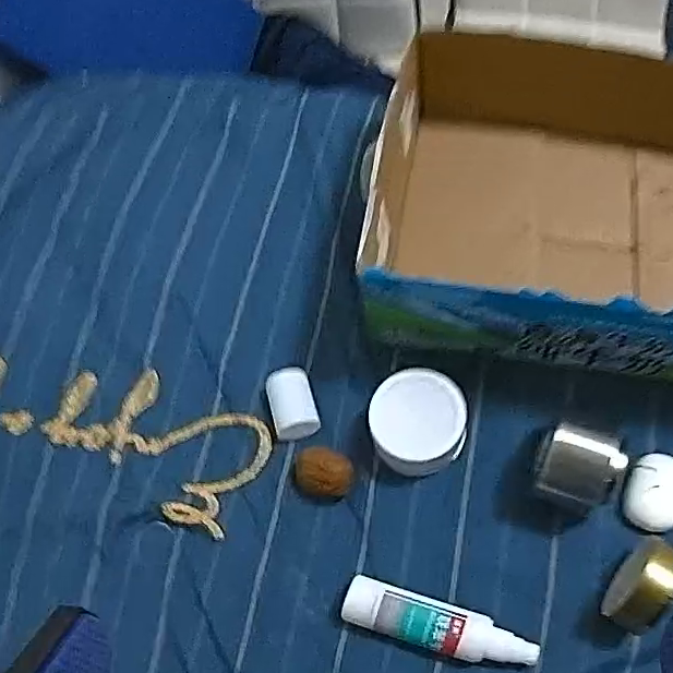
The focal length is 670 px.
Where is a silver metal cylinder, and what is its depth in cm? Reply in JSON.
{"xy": [576, 472], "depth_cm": 41.2}
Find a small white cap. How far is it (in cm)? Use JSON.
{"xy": [285, 388], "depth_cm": 47.7}
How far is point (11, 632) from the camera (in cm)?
43.4
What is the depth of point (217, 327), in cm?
51.5
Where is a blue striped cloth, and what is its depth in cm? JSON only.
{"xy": [109, 226], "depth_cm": 54.4}
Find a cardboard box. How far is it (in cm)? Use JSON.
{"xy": [571, 206], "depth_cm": 53.9}
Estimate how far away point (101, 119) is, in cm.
57.3
